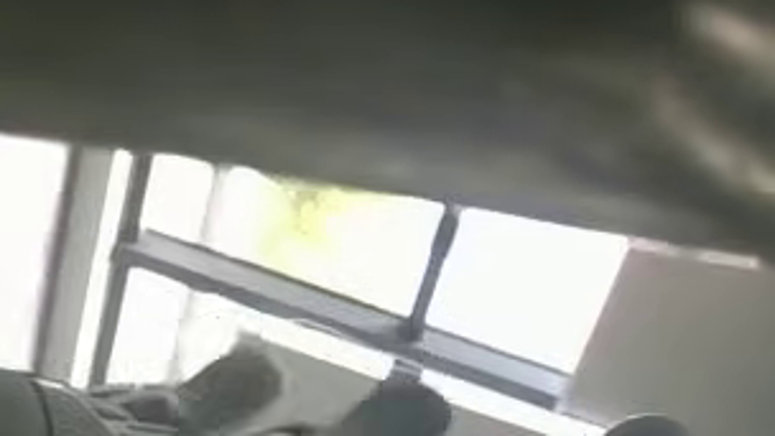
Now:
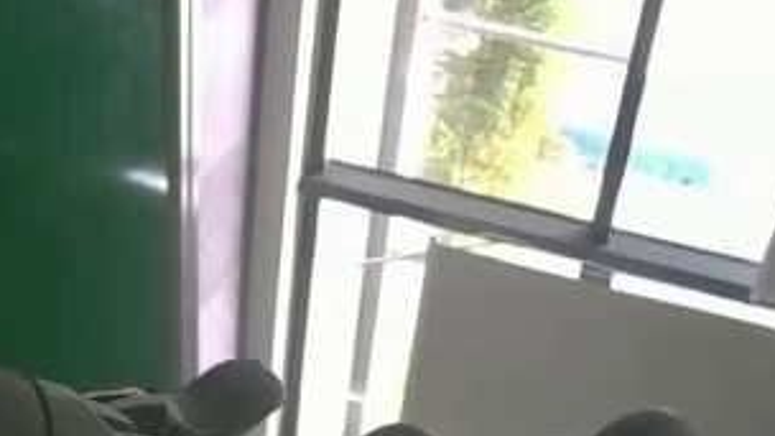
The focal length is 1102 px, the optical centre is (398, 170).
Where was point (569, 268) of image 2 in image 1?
[380, 362]
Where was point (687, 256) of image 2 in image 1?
[498, 360]
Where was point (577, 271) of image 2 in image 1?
[387, 365]
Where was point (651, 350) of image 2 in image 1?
out of view
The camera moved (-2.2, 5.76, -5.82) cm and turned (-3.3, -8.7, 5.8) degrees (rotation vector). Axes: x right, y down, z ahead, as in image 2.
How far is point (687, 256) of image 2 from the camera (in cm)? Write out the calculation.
Same point in image 1: (498, 360)
Lens distortion: small
With the camera's turn undone = (498, 360) rotated by (3.3, 8.7, -5.8) degrees = (685, 280)
Shift in y = 280 - 256 = 24 px
Pixels from centre = 280 - 170 = 110 px
Depth = (focal length * move down - pixels from centre * move ahead) / shift = (1102 * 5.76 - 110 * (-5.82)) / 24 = (6347.52 - (-640.2)) / 24 = 6987.72 / 24 = 291.2 cm
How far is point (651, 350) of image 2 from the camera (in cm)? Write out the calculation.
Same point in image 1: out of view, so can't triangulate
Estimated depth ≈ 301.0 cm
